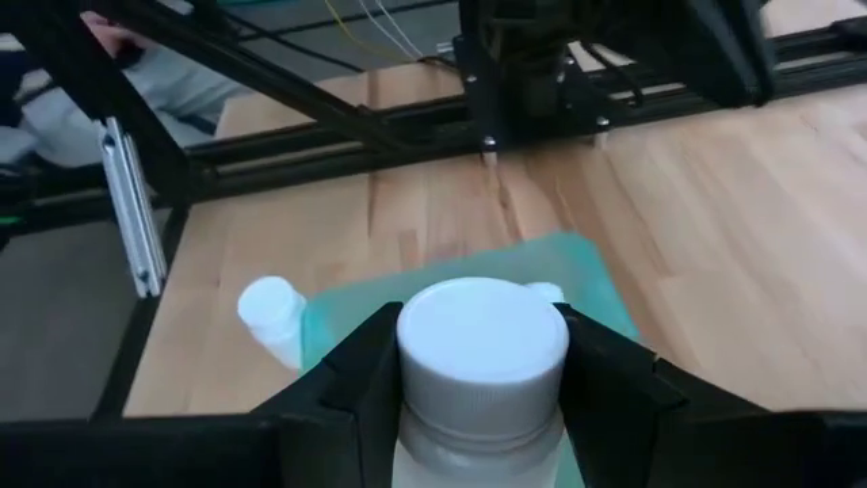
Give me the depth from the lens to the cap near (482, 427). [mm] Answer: ~81 millimetres
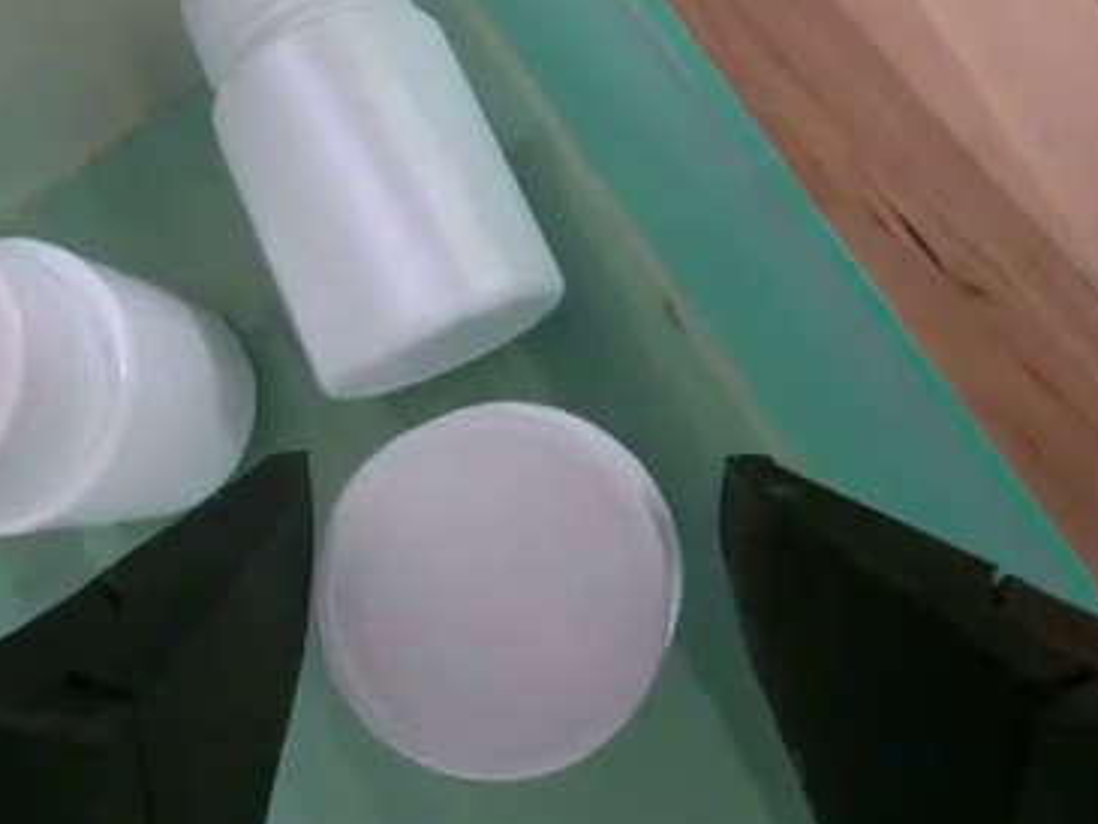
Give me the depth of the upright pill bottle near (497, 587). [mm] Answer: ~96 millimetres
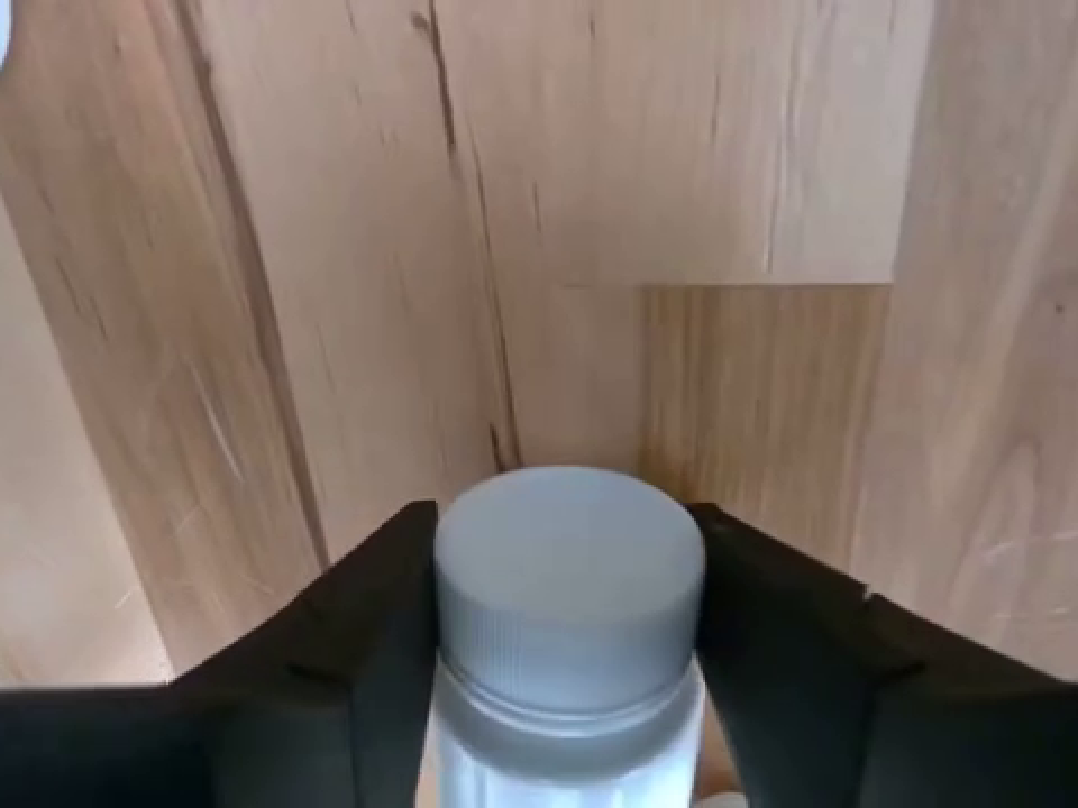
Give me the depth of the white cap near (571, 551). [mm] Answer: ~91 millimetres
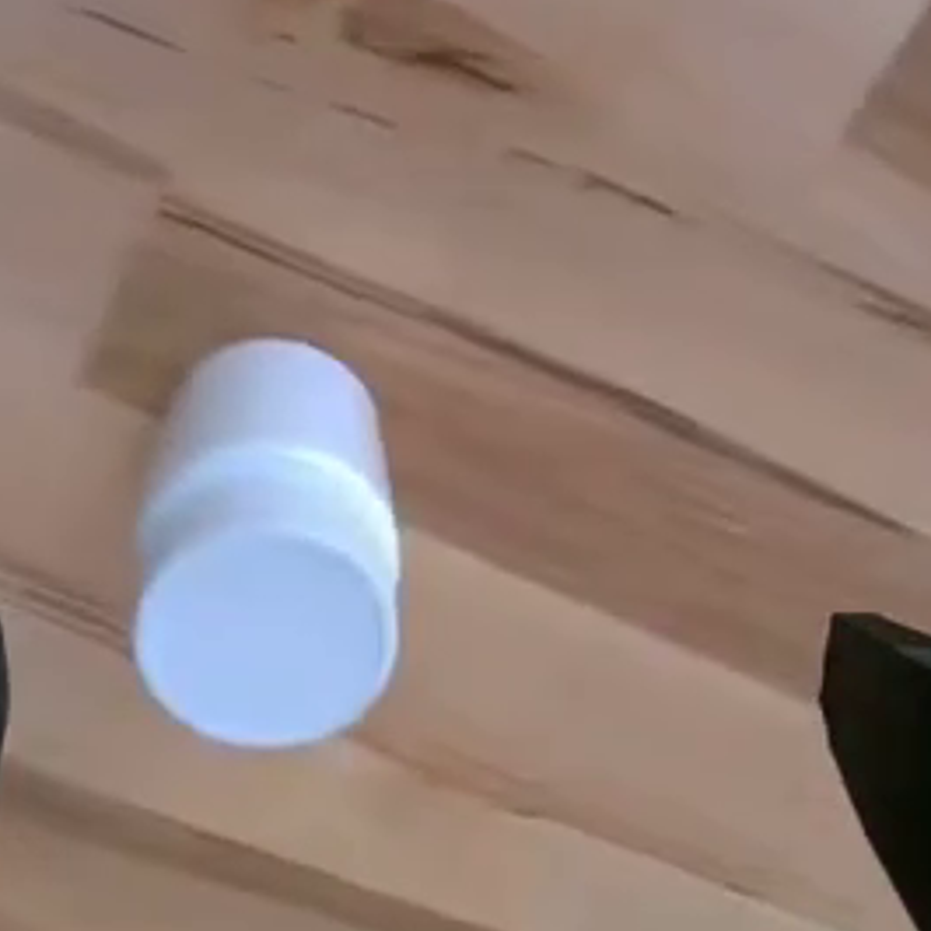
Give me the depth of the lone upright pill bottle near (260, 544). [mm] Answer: ~148 millimetres
